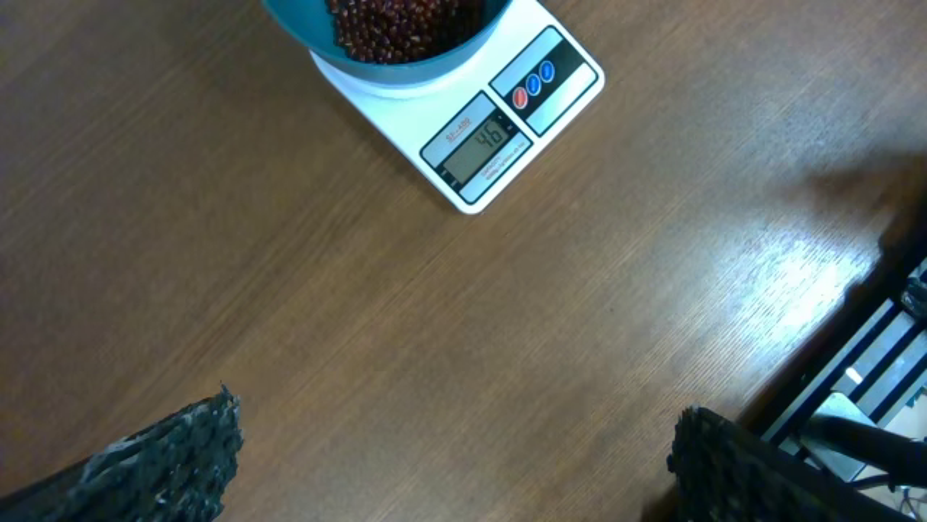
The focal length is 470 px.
[INFO] claw tip to the white scale at pixel (471, 123) distance: 0.287 metres
